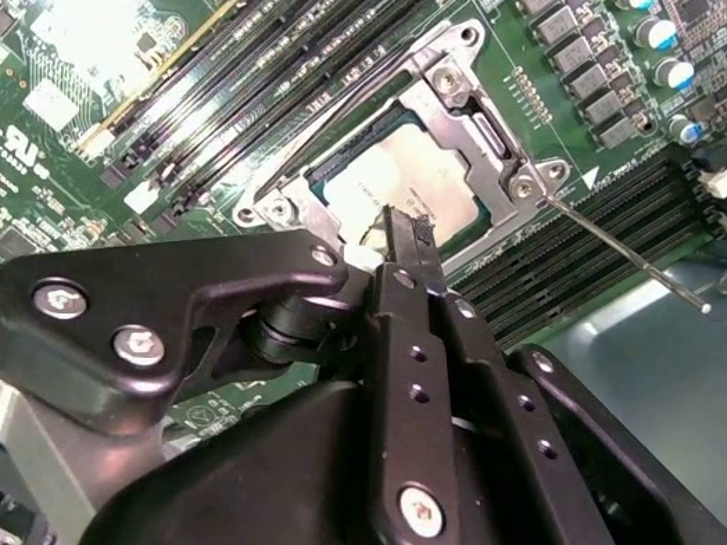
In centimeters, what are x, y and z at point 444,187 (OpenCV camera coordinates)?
(2.7, -2.8, 18.4)

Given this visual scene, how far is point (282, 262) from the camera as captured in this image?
10.4 centimetres

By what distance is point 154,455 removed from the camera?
0.228 feet

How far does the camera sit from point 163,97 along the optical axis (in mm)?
169

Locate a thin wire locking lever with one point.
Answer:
(622, 248)

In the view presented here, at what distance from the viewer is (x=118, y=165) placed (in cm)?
16.6

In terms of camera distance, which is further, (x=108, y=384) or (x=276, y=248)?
(x=276, y=248)

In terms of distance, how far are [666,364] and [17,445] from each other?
19.2 cm

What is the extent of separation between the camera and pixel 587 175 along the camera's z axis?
19.2cm

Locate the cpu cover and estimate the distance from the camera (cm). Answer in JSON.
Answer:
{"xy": [461, 85], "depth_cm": 16.9}

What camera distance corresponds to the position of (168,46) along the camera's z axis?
16.5cm

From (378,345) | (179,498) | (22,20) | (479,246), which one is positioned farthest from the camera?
(479,246)

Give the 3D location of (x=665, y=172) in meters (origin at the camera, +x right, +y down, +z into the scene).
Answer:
(0.104, -0.034, 0.189)

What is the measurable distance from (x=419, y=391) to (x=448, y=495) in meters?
0.020

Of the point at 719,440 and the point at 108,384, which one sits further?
the point at 719,440

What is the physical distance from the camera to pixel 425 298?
0.389ft

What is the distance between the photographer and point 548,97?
17.8cm

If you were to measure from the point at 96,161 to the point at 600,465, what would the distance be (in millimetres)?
173

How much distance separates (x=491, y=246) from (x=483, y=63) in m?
0.065
